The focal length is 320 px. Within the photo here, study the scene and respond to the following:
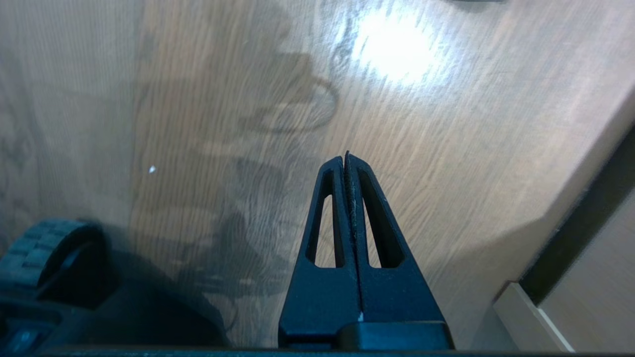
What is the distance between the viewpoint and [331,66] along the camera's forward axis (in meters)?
0.398

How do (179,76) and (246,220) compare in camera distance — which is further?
(246,220)

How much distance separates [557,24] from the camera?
1.248ft

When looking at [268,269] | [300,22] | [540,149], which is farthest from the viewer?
[268,269]

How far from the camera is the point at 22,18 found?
37.8 cm

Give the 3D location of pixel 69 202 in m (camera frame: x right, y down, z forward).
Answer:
(-0.377, 0.039, 0.479)

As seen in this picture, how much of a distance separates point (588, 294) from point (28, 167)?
2.599 feet

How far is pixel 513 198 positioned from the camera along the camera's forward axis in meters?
0.444

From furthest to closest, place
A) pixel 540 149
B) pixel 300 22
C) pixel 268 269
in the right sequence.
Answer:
pixel 268 269 > pixel 540 149 > pixel 300 22

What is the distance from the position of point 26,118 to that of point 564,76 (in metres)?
0.716

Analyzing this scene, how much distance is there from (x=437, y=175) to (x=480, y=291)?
22.1cm

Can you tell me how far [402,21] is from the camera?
37.7 cm

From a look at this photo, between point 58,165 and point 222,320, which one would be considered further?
point 222,320

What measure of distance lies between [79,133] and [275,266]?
0.344 meters

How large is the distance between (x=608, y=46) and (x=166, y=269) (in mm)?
708

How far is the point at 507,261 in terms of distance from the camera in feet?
1.586

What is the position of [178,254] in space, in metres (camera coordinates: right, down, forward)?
(-0.225, 0.126, 0.515)

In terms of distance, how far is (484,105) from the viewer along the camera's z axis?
41.2 cm

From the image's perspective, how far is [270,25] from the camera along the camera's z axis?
0.380 m

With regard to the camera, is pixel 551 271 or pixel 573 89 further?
pixel 551 271

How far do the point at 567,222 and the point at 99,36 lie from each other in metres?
0.677

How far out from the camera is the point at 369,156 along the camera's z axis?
0.444 meters

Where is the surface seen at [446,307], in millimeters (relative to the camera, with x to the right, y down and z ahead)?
(217, 217, 522)
